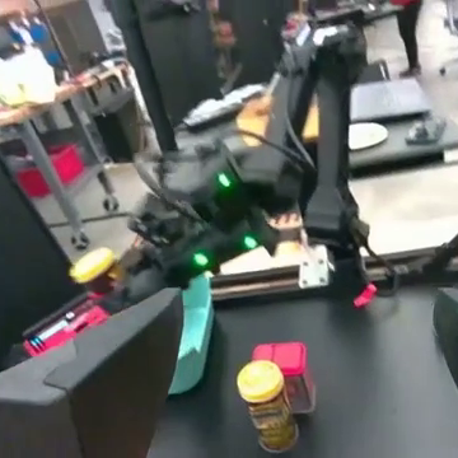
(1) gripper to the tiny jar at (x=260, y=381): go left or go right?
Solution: Should be left.
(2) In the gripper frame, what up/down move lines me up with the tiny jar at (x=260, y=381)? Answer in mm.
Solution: Move 250 millimetres down.
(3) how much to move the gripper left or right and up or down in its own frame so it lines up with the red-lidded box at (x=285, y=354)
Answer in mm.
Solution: Go 4 millimetres right and 258 millimetres down.
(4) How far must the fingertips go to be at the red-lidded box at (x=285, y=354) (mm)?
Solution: That's about 418 millimetres.
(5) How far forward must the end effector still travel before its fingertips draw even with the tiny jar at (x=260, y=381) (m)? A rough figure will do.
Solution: 0.27 metres from the fingertips.
